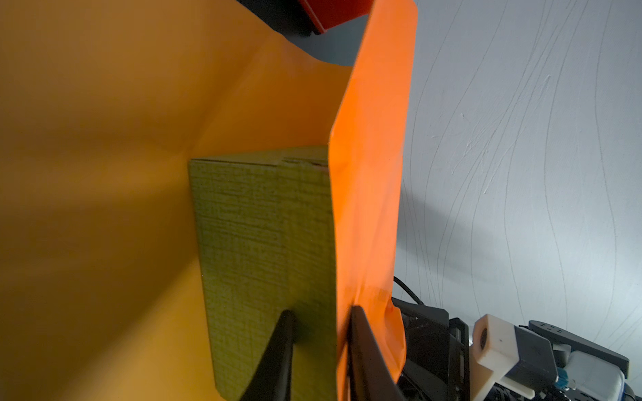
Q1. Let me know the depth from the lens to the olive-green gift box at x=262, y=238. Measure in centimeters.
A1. 8.3 centimeters

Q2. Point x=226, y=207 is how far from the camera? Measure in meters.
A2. 0.088 meters

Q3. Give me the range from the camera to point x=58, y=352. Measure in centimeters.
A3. 6.7 centimeters

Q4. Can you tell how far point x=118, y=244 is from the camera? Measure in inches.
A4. 3.0 inches

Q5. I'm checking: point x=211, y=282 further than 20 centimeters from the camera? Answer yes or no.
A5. no

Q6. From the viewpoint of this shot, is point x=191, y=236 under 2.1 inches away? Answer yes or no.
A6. no

